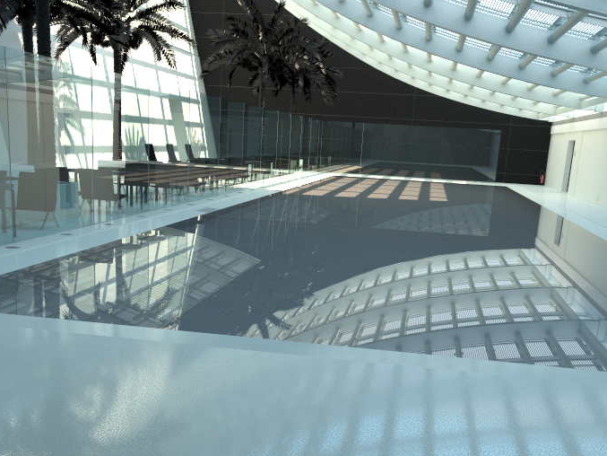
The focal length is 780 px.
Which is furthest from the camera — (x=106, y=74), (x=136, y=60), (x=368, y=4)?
(x=136, y=60)

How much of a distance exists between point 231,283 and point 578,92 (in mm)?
17911

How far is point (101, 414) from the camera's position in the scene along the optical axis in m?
4.62

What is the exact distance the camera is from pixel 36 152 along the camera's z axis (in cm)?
1201

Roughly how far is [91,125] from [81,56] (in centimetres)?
1662

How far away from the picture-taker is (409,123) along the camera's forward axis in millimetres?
43610

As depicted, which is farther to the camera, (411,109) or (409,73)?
(411,109)

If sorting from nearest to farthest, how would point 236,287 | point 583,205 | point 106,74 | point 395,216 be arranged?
point 236,287
point 106,74
point 395,216
point 583,205

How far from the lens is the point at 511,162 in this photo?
42.9 meters

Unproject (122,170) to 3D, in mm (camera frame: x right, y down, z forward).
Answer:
(-3489, -1086, 15425)

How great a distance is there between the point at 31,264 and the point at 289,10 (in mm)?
35623

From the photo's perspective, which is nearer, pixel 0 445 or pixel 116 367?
pixel 0 445

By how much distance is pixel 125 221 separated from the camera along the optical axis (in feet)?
49.1

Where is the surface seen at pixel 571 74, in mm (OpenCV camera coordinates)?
(7873, -4390, 24271)

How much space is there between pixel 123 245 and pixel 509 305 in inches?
237

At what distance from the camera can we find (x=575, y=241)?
1631 centimetres

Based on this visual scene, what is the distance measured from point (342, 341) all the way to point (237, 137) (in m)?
18.0

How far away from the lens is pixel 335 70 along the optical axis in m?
41.1

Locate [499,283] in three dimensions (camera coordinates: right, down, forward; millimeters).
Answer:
(2645, 745, 10611)

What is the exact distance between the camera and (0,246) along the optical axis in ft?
36.1

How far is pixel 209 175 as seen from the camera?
21574 mm

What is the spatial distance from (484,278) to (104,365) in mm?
6625

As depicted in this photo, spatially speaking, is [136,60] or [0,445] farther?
[136,60]
